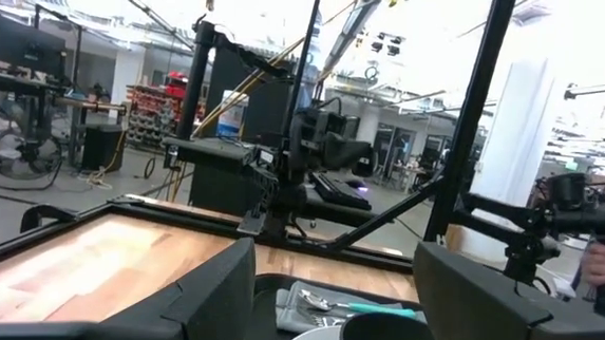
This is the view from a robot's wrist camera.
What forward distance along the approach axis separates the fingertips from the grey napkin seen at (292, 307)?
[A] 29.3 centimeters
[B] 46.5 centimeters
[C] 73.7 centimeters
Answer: [A] 29.3 centimeters
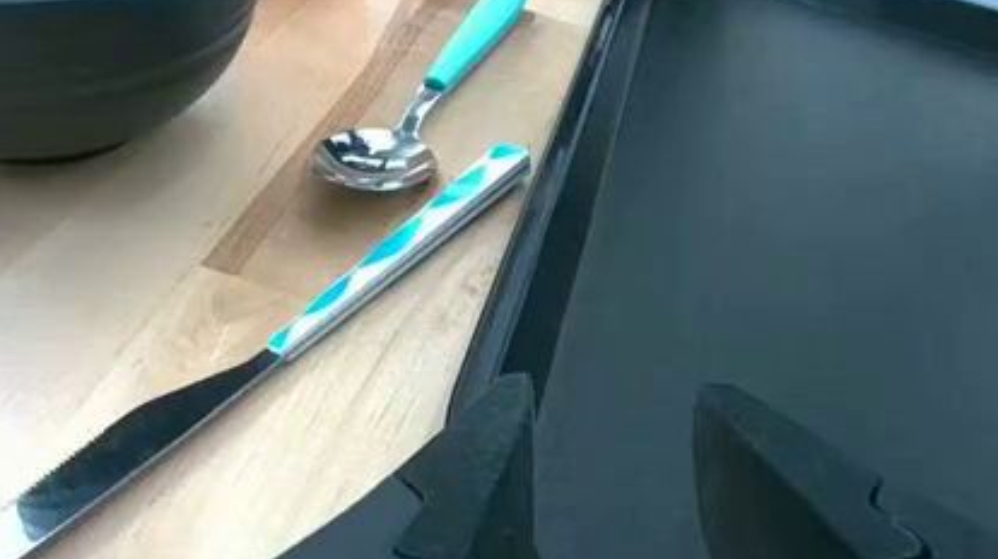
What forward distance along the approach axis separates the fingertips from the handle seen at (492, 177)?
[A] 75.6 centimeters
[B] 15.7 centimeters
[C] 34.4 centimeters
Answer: [B] 15.7 centimeters
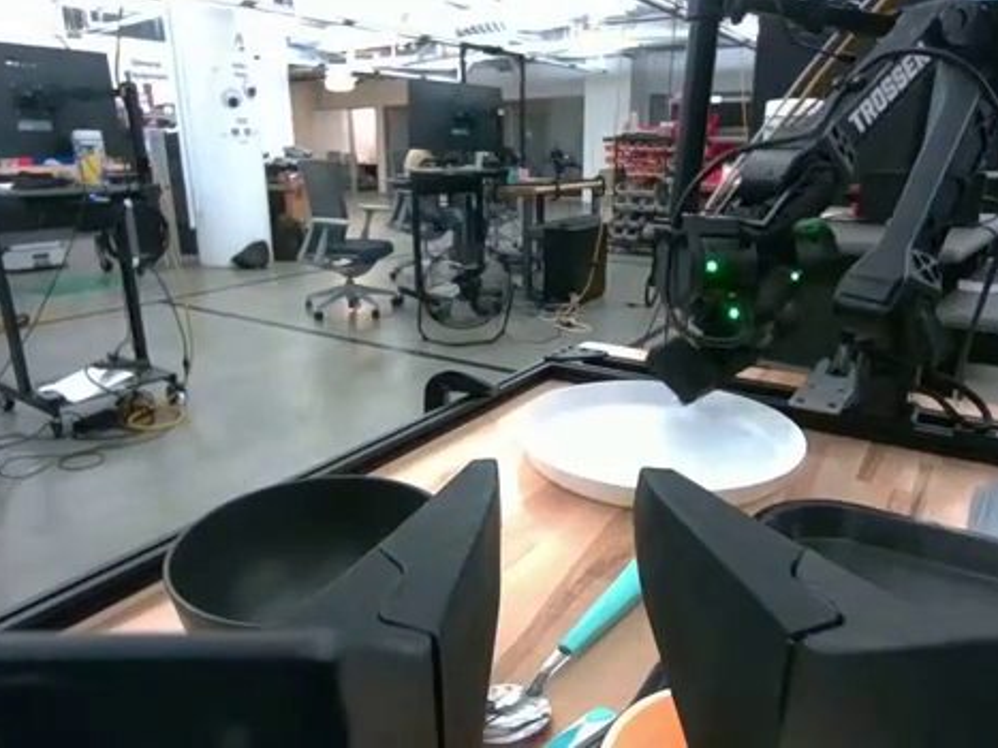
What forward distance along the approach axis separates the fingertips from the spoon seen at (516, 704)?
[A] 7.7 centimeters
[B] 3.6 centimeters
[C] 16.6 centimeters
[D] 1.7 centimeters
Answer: [C] 16.6 centimeters
